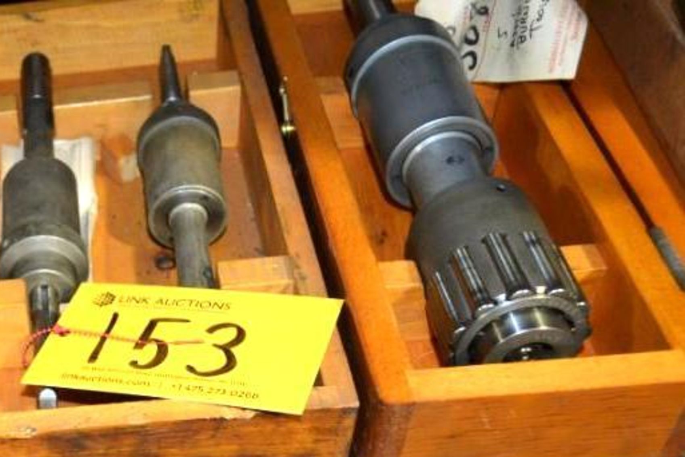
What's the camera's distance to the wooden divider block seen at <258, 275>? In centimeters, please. ~77.6 centimeters
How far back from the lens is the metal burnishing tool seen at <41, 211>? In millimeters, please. ~816 millimeters
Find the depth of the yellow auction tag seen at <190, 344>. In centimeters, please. ~73.4 centimeters
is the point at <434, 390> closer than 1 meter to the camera yes
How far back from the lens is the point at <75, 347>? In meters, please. ~0.736 meters
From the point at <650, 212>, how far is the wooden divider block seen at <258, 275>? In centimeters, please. ~20.4 centimeters
